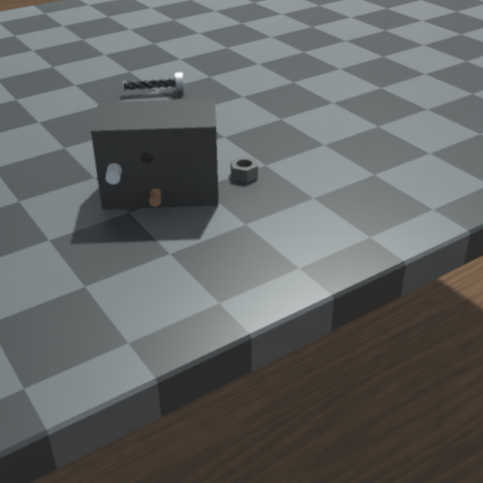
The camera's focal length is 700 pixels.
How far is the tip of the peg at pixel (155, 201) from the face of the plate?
~0.4 inches

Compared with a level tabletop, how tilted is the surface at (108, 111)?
~0°

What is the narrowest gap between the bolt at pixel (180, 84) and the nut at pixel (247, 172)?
~5.9 inches

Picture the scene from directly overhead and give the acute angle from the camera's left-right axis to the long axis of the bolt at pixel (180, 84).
~8°

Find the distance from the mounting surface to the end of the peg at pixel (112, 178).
~0.5 inches

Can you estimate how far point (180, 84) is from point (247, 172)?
~6.7 inches

